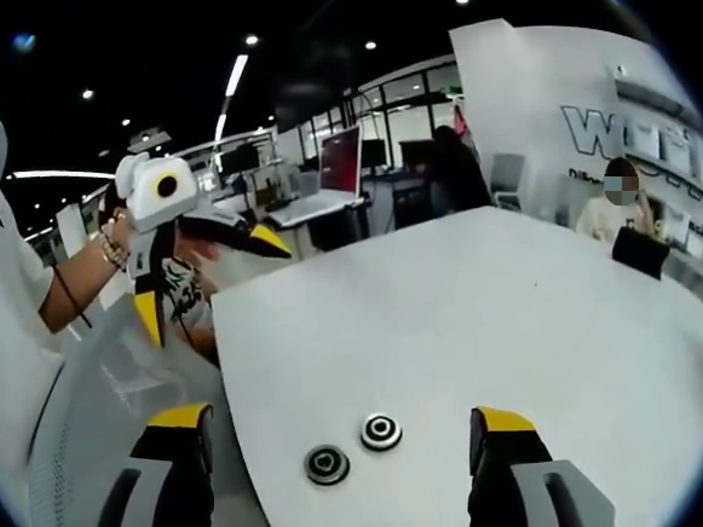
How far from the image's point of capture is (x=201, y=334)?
2.268 ft

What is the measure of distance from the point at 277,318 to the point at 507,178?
223.6 centimetres

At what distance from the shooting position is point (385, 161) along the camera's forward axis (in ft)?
9.419

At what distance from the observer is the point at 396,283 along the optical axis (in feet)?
1.719

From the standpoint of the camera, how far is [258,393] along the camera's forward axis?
0.293m

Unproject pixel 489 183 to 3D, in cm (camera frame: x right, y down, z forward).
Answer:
(130.6, -78.0, 209.6)

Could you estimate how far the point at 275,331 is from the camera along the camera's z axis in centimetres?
41.7

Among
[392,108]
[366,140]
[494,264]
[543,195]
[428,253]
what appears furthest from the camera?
[392,108]

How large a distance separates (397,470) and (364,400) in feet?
0.329

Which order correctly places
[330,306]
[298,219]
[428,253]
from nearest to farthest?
[330,306], [428,253], [298,219]

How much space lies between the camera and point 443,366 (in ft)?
1.001

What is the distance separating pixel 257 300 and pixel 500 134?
7.866 feet

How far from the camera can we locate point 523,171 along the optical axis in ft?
5.604

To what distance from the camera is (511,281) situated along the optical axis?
474 millimetres

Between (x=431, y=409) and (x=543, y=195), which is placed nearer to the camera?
(x=431, y=409)

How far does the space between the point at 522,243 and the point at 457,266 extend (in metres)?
0.292

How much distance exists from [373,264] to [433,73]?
3.644 m

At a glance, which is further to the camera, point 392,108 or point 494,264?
point 392,108

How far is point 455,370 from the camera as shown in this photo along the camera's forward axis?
29.6 cm

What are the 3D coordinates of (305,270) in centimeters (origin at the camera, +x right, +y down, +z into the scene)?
(-11.5, 1.6, 63.5)

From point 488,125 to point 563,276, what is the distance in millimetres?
2088

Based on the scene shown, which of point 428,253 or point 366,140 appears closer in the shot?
point 428,253

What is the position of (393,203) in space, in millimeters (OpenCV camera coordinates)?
(370, -525, 2177)
